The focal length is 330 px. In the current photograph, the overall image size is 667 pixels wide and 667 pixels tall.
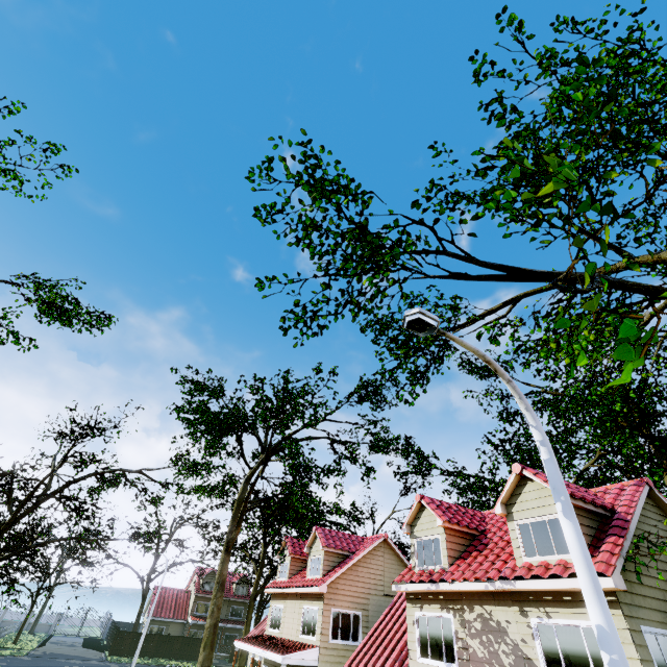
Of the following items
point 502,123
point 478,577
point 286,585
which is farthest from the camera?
point 286,585

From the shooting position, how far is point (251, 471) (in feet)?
117

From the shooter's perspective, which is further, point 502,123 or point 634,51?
point 634,51

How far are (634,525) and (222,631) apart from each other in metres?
55.5

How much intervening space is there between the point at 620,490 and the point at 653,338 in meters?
13.4

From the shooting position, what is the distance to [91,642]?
4638 cm

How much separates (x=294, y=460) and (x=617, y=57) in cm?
2579

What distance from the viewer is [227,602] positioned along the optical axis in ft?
160

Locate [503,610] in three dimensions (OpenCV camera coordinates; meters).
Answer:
(5.21, 8.46, 10.20)

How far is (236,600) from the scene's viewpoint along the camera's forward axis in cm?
4944

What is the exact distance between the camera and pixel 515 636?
966cm

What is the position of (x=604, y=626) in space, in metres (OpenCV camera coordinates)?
(2.86, 3.09, 3.52)

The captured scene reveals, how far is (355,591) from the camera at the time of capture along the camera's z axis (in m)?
19.4

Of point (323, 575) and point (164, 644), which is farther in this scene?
point (164, 644)

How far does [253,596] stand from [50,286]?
35.5 m

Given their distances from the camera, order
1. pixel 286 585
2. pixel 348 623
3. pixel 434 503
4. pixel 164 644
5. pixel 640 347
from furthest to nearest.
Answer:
pixel 164 644 → pixel 286 585 → pixel 348 623 → pixel 434 503 → pixel 640 347

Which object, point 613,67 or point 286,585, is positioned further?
point 286,585

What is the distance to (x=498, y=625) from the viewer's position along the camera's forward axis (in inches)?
400

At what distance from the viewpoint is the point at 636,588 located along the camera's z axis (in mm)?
8617

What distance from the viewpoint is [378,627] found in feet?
55.4

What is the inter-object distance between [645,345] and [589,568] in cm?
331

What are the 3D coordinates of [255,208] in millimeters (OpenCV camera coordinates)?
(-2192, -3516, 9414)

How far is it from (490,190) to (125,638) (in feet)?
187
